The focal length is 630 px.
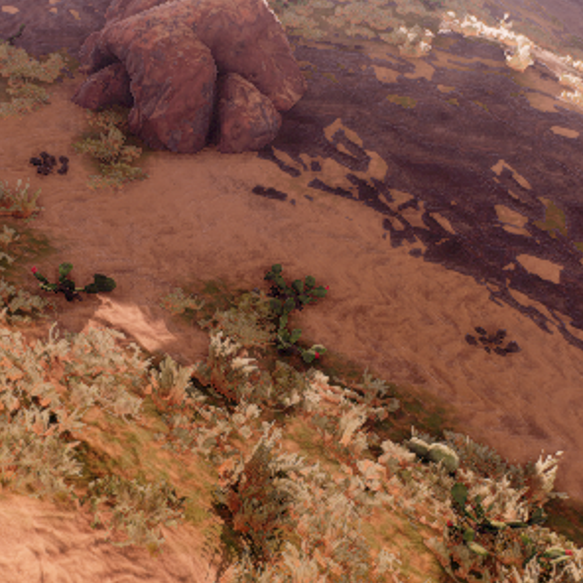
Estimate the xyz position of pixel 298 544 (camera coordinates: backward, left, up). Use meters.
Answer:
(-4.47, -0.03, -1.75)

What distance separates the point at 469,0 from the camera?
19.3 m

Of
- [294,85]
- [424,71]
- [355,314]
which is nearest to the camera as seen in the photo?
[355,314]

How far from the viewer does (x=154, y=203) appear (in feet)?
30.2

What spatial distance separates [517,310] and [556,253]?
5.01 feet

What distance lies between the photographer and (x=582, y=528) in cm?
604

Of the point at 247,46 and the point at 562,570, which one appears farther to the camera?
the point at 247,46

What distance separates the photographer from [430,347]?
26.7ft

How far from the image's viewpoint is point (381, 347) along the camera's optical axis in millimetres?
7766

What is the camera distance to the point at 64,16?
13656 millimetres

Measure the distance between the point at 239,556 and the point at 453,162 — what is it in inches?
357

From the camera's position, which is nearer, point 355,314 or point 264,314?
point 264,314

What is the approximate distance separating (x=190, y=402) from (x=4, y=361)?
1556 millimetres

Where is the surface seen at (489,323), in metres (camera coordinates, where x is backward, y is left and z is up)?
(-9.06, -2.69, -0.43)

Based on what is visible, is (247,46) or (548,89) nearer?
(247,46)

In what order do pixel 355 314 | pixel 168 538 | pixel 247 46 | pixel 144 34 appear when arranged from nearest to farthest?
1. pixel 168 538
2. pixel 355 314
3. pixel 144 34
4. pixel 247 46

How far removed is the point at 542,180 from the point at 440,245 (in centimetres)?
275

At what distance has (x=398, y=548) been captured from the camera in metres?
4.86

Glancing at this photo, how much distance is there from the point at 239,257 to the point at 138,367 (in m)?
3.21

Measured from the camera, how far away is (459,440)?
6549 mm

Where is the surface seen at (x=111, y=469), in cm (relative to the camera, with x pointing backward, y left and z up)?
(-427, 126, -122)

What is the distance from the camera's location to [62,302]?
6198 millimetres

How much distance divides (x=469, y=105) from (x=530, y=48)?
3.64 metres
